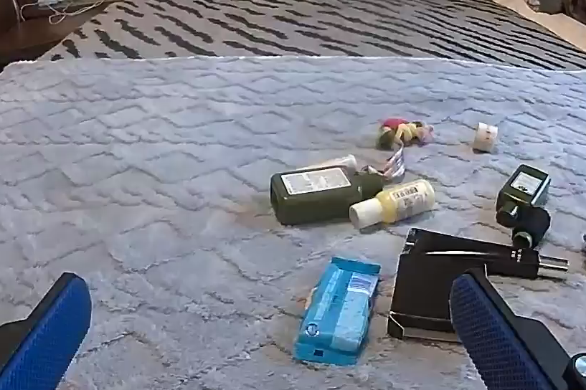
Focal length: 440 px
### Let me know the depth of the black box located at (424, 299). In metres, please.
0.281 metres

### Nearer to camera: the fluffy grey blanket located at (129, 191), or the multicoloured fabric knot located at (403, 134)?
the fluffy grey blanket

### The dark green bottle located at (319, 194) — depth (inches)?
15.4 inches

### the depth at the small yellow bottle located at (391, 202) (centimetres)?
38.5 centimetres

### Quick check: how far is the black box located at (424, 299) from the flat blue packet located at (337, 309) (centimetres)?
6.2 centimetres

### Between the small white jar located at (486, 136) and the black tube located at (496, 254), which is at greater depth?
the small white jar

